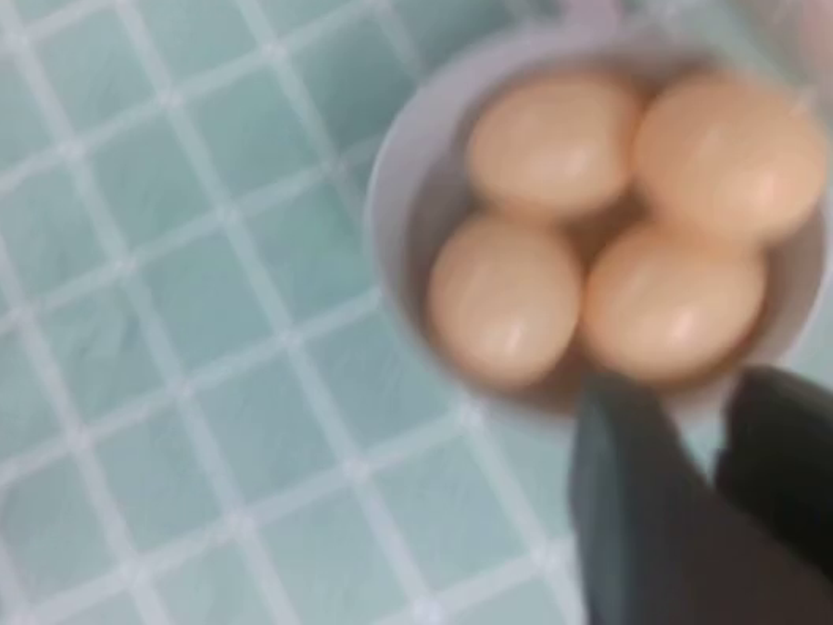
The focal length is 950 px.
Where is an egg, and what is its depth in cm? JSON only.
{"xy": [505, 286], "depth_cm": 26.4}
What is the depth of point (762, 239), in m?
0.258
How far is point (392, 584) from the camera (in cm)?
29.7
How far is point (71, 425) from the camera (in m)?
0.324
